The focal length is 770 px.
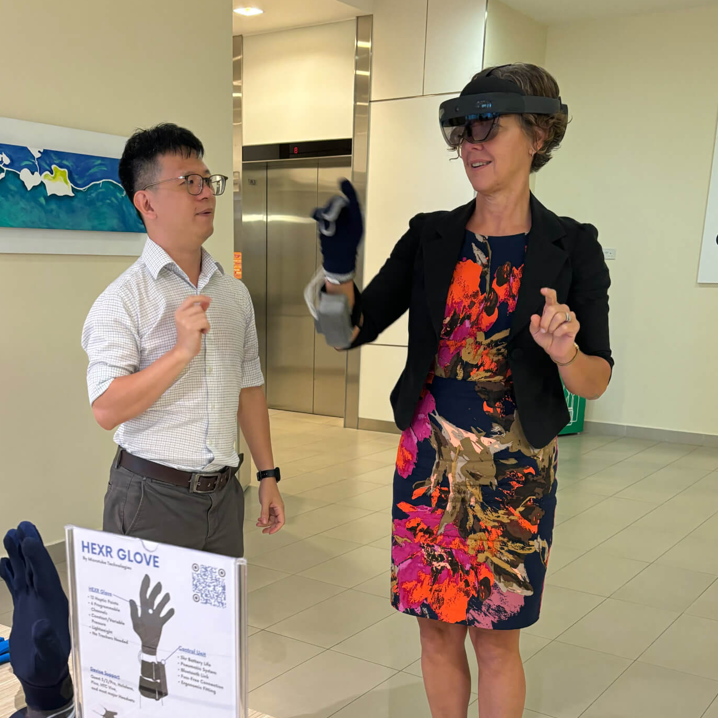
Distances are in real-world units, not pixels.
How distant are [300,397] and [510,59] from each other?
149 inches

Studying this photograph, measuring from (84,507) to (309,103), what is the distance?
15.2 ft

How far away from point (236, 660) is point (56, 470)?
322 cm

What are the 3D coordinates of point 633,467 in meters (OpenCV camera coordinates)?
(2.11, 0.84, 5.90)

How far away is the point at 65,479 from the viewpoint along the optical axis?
3739 millimetres

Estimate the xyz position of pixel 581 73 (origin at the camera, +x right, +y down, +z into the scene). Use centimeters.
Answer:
(202, -258, 695)

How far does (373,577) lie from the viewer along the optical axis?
3.71m

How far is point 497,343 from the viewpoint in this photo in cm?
169

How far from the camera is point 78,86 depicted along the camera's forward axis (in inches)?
142

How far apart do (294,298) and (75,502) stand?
4395mm

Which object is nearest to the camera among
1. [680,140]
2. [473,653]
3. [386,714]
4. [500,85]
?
[500,85]

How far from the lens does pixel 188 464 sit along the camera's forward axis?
1780mm

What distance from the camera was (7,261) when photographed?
11.1ft

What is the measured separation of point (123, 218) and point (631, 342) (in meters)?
4.80

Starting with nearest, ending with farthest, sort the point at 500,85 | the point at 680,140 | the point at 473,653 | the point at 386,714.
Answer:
the point at 500,85, the point at 386,714, the point at 473,653, the point at 680,140

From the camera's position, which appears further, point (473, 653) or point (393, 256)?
point (473, 653)

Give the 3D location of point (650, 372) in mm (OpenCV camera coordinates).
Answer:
(2611, 123, 6860)

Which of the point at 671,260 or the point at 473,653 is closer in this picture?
the point at 473,653

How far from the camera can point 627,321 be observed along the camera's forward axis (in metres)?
6.93

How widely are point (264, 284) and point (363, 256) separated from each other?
153 cm

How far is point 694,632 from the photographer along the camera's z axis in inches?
125

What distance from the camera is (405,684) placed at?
2711mm

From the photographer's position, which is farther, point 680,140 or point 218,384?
point 680,140
